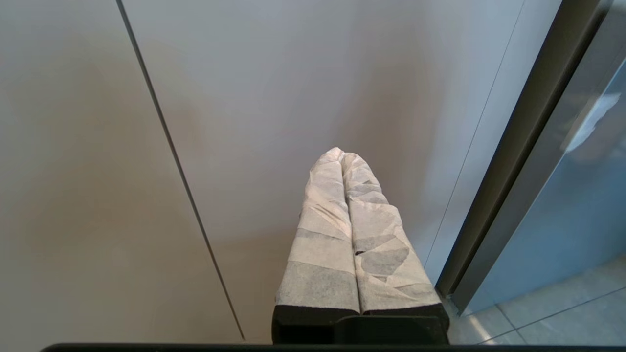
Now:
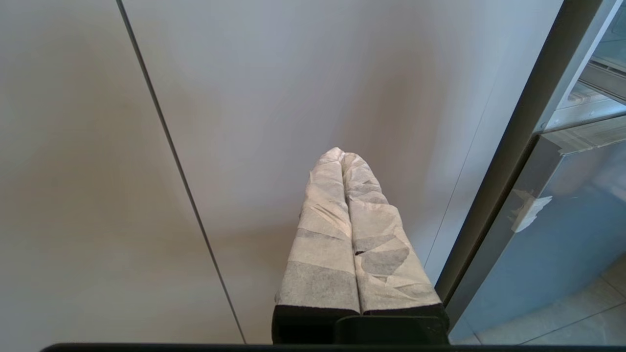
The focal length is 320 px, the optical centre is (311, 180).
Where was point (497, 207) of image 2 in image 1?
[540, 123]
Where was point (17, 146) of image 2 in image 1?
out of view
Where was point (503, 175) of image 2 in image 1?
[550, 75]
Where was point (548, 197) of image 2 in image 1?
[617, 92]
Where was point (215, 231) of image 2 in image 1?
[175, 102]
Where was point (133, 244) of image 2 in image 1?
[50, 103]
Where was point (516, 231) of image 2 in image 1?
[568, 145]
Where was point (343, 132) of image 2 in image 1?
out of view
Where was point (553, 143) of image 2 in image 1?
out of view
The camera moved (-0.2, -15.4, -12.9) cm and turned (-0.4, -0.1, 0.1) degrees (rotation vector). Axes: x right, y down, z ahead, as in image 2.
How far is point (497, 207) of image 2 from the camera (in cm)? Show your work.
In image 1: (540, 123)
Lens distortion: small
Without the rotation = (540, 123) rotated by (0.4, 0.1, -0.1) degrees = (541, 120)
Disparity in y = 120 − 207 = -87 px
Pixels from centre = 120 − 180 = -60 px
Depth = (focal length × move down − pixels from centre × move ahead) ÷ disparity = (320 × (-15.4) − (-60) × (-12.9)) ÷ (-87) = (-4928 − 774) ÷ (-87) = -5702 ÷ (-87) = 65.5 cm
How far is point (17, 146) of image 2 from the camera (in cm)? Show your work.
In image 1: out of view, so can't triangulate
Depth by eye ≈ 29.3 cm
